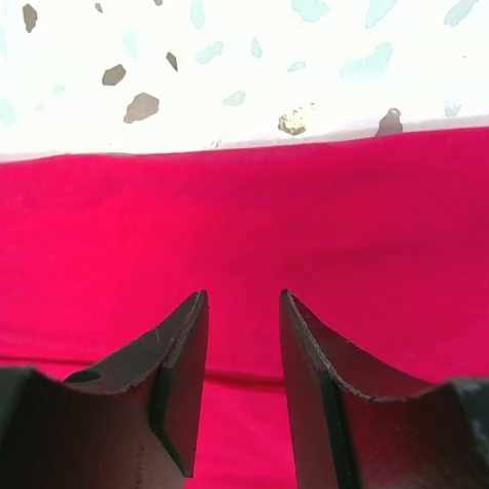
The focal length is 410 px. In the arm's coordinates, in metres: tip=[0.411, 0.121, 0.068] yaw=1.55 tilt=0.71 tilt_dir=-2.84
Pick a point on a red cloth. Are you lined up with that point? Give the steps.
Red cloth: pixel (421, 241)
Where the gripper would land, going straight down: (271, 268)
Gap right in the image ≈ 0.068 m
Gap up in the image ≈ 0.016 m
Image right, in the arm's axes = (cos(yaw), sin(yaw)) = (cos(1.55), sin(1.55)) = (0.021, 1.000)
Image up, in the arm's axes = (-sin(yaw), cos(yaw)) = (-1.000, 0.021)
Move = gap right × image right + gap up × image up = 0.068 × (0.021, 1.000) + 0.016 × (-1.000, 0.021) = (-0.015, 0.068) m
Target = tip + move = (0.411, 0.121) + (-0.015, 0.068) = (0.396, 0.189) m
Distance to move = √((-0.015)² + 0.068²) = 0.070 m
Lined up (within 0.02 m)? 0.070 ≥ 0.02, so no
